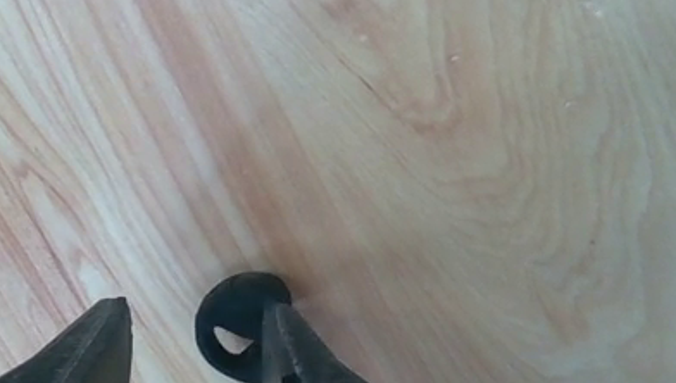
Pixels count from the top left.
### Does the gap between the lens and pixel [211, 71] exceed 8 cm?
Yes

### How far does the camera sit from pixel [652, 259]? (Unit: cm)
14.8 cm

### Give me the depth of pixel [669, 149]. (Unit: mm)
141 mm

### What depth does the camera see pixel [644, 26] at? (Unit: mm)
136 mm

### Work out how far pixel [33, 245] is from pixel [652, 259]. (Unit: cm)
13.7 cm

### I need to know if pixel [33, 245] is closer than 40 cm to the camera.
Yes

